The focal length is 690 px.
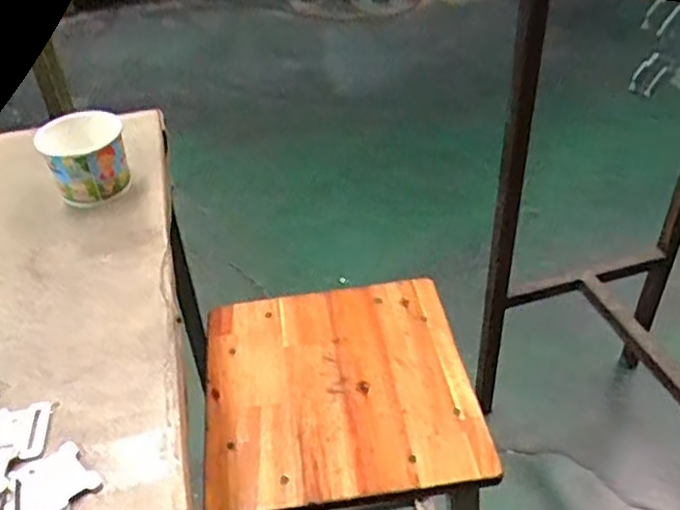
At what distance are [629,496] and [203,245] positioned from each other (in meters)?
1.117

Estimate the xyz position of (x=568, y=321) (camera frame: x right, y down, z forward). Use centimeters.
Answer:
(47.2, 13.8, 142.3)

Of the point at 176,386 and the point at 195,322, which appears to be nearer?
the point at 176,386

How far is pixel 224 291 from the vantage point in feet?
5.939

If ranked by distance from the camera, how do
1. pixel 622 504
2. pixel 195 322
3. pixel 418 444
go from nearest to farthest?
pixel 418 444 < pixel 195 322 < pixel 622 504

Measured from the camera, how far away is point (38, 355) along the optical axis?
1.978 ft

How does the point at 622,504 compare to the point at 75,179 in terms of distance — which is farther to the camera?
the point at 622,504

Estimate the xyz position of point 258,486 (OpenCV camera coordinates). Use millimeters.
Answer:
(-79, 226, 670)

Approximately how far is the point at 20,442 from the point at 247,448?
0.781 ft

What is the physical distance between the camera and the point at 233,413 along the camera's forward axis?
2.421 feet

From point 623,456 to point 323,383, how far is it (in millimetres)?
857

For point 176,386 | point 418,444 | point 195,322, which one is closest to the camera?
point 176,386

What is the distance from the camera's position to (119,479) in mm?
505

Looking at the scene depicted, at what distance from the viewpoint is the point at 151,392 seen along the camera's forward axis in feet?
1.849

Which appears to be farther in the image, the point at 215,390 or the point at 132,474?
the point at 215,390

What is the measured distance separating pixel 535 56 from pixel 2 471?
0.725 m

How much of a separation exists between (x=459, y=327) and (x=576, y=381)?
390 millimetres

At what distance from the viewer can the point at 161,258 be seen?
688mm

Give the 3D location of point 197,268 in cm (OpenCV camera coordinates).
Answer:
(-37.1, 3.6, 179.4)

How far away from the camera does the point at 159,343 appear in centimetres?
60.4

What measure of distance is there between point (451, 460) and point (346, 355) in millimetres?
175

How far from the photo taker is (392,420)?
72.6 centimetres

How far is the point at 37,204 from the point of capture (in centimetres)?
78.4
